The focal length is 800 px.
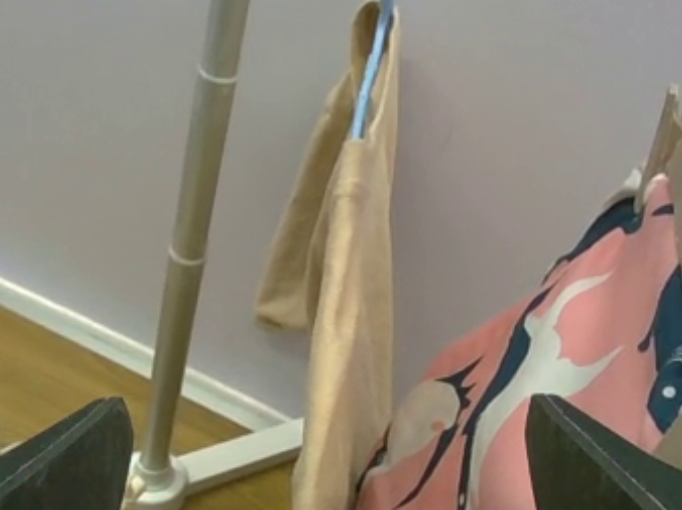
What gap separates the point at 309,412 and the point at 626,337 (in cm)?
10.3

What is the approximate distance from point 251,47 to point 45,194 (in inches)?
11.15

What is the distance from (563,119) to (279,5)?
0.223 meters

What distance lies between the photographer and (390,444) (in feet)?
1.377

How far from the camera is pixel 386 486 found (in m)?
0.381

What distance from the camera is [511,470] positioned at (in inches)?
8.72

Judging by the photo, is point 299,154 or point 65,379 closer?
point 299,154

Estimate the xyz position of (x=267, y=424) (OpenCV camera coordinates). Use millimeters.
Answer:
(-71, 165, 762)

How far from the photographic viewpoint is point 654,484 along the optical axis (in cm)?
9.5

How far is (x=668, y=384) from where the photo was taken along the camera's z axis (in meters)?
0.163

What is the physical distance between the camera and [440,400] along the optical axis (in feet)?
1.328

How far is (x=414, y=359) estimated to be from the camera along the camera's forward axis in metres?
0.693

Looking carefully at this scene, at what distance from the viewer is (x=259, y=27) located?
2.000ft

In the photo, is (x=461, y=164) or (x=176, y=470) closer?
(x=461, y=164)

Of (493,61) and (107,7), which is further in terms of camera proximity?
(107,7)

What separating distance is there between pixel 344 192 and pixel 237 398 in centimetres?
51.9

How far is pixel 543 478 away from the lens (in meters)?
0.133

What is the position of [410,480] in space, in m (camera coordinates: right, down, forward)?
(0.033, 0.106, 0.365)

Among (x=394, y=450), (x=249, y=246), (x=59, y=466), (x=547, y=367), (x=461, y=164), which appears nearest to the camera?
(x=59, y=466)

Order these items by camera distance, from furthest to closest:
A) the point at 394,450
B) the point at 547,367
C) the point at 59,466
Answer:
1. the point at 394,450
2. the point at 547,367
3. the point at 59,466

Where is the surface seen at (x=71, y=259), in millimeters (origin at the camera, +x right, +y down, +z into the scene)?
(-269, 5, 797)

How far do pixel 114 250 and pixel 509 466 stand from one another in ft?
2.010

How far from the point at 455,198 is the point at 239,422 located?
31.2 centimetres
